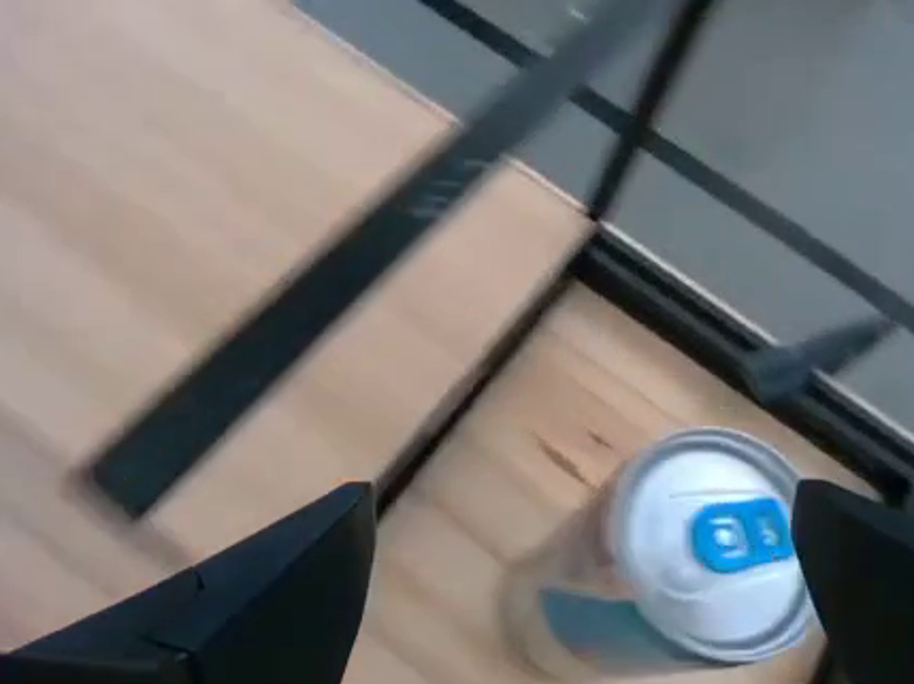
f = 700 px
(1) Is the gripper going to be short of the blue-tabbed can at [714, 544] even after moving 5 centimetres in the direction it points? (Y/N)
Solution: N
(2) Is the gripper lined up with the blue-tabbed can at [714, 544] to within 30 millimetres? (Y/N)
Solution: N
